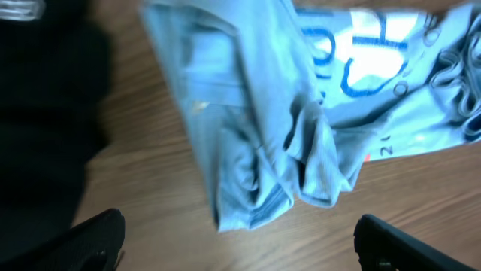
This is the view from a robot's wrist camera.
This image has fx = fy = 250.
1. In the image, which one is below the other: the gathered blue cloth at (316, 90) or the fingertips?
the fingertips
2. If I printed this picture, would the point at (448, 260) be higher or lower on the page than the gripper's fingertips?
lower
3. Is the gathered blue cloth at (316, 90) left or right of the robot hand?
right
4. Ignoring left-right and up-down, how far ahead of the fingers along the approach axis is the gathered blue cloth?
4.8 in
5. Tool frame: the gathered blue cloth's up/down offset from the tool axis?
up: 0.7 in
